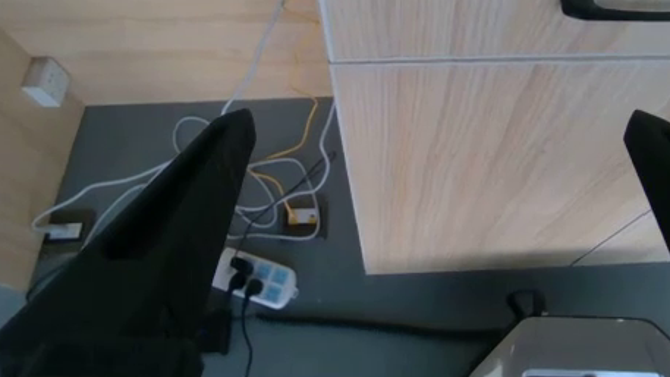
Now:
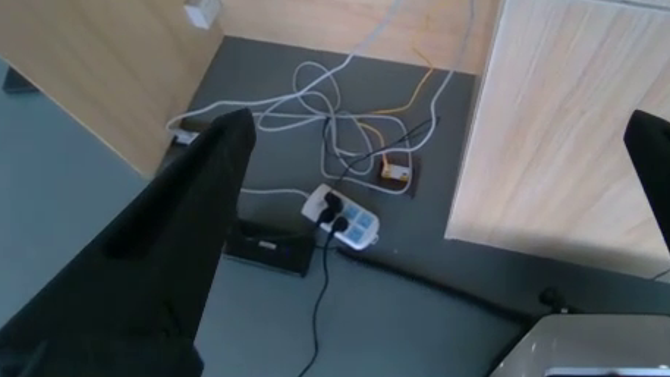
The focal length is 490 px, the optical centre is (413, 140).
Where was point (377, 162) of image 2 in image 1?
[281, 210]
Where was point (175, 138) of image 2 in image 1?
[46, 236]
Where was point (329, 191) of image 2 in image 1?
[234, 255]
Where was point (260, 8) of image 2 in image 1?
[117, 72]
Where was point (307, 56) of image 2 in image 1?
[184, 111]
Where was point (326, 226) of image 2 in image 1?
[239, 293]
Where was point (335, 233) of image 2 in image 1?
[250, 298]
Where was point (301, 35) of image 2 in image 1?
[172, 91]
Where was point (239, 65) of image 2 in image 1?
[109, 136]
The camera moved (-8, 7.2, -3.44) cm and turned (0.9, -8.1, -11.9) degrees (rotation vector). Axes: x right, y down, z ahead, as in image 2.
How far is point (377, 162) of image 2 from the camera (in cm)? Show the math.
Match in image 1: (281, 210)
Lens distortion: small
Corrected for the turn = (281, 210) rotated by (-0.9, 8.1, 11.9) degrees = (340, 195)
Parallax in x = 340 - 377 = -37 px
Pixels from centre = 340 - 413 = -73 px
Depth = (focal length × move right - pixels from centre × move ahead) / parallax = (490 × (-8) - (-73) × (-3.44)) / (-37) = (-3920 - 251.12) / (-37) = -4171.12 / (-37) = 112.7 cm
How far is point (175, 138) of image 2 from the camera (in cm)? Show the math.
Match in image 1: (46, 236)
Lens distortion: small
Corrected for the turn = (46, 236) rotated by (-0.9, 8.1, 11.9) degrees = (132, 171)
Parallax in x = 132 - 175 = -43 px
Pixels from centre = 132 - 413 = -281 px
Depth = (focal length × move right - pixels from centre × move ahead) / parallax = (490 × (-8) - (-281) × (-3.44)) / (-43) = (-3920 - 966.64) / (-43) = -4886.64 / (-43) = 113.6 cm
